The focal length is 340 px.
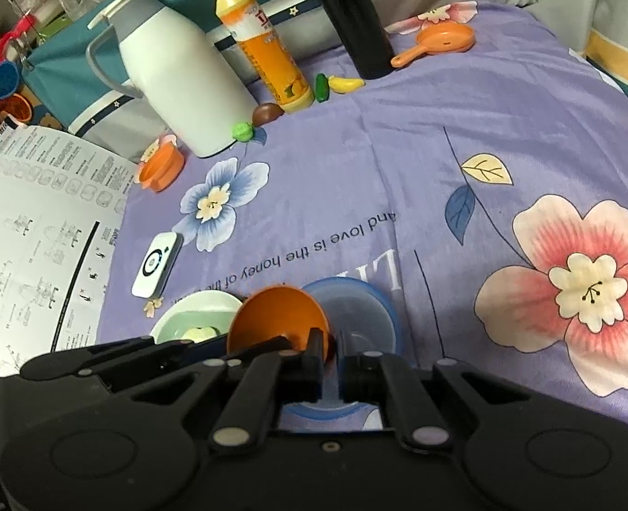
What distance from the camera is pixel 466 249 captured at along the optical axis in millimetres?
254

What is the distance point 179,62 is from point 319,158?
0.261 meters

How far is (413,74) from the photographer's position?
0.402 meters

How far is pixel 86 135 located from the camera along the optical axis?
26.33 inches

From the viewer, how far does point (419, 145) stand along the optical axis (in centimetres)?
33.4

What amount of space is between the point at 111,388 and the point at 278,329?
97mm

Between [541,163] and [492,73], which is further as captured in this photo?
[492,73]

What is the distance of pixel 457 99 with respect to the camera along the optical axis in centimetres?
34.5

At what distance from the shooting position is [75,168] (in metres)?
0.623

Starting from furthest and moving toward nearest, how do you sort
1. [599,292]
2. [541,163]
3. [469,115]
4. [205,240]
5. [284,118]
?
[284,118] → [205,240] → [469,115] → [541,163] → [599,292]

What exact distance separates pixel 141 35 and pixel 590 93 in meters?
0.592

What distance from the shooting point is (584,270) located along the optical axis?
0.196 m

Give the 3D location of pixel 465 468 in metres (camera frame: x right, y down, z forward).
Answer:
(0.025, 0.036, 0.044)

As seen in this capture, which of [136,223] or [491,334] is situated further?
[136,223]

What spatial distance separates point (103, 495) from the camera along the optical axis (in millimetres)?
34

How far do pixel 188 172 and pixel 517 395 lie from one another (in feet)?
1.903

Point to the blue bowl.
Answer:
[363, 310]

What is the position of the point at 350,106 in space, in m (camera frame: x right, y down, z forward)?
(0.048, -0.200, 0.424)

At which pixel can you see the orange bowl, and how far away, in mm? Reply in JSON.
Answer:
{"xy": [281, 319], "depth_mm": 177}
